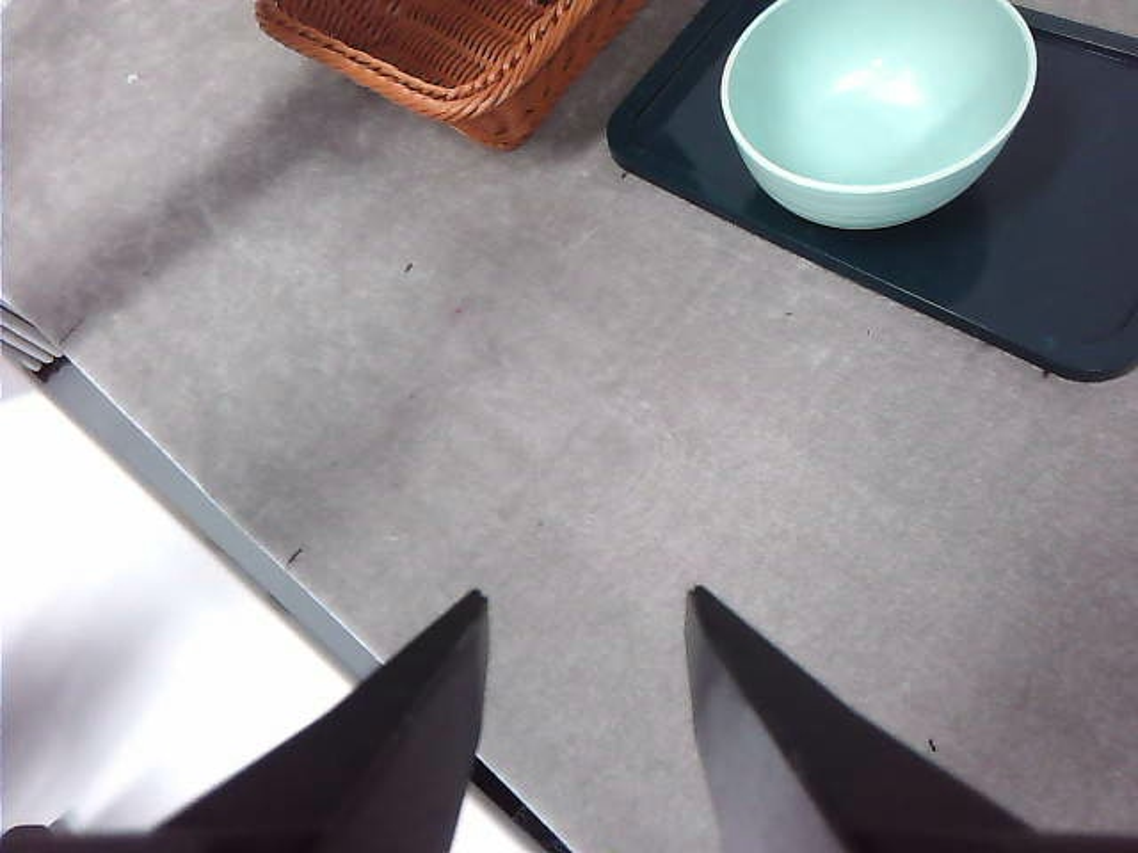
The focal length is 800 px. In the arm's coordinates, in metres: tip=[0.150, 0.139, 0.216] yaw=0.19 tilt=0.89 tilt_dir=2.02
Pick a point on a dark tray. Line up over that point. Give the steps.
Dark tray: at (1025, 262)
Where the gripper would land: (741, 749)
Error right in the picture ≈ 0.133 m
Error up in the picture ≈ 0.186 m
Picture right, in the arm's axes = (cos(yaw), sin(yaw)) = (cos(0.19), sin(0.19)) = (0.982, 0.189)
Picture up, in the arm's axes = (-sin(yaw), cos(yaw)) = (-0.189, 0.982)
Move = error right × picture right + error up × picture up = 0.133 × (0.982, 0.189) + 0.186 × (-0.189, 0.982) = (0.095, 0.208) m
Goal = tip + move = (0.150, 0.139) + (0.095, 0.208) = (0.245, 0.347) m
Distance to move = √(0.095² + 0.208²) = 0.229 m
Lined up to begin with (within 0.02 m)? 0.229 ≥ 0.02, so no
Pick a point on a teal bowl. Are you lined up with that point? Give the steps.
Teal bowl: at (866, 107)
Where the gripper would land: (741, 749)
Error right in the picture ≈ 0.083 m
Error up in the picture ≈ 0.279 m
Picture right, in the arm's axes = (cos(yaw), sin(yaw)) = (cos(0.19), sin(0.19)) = (0.982, 0.189)
Picture up, in the arm's axes = (-sin(yaw), cos(yaw)) = (-0.189, 0.982)
Move = error right × picture right + error up × picture up = 0.083 × (0.982, 0.189) + 0.279 × (-0.189, 0.982) = (0.029, 0.290) m
Goal = tip + move = (0.150, 0.139) + (0.029, 0.290) = (0.179, 0.429) m
Distance to move = √(0.029² + 0.290²) = 0.291 m
Lined up (within 0.02 m)? 0.291 ≥ 0.02, so no
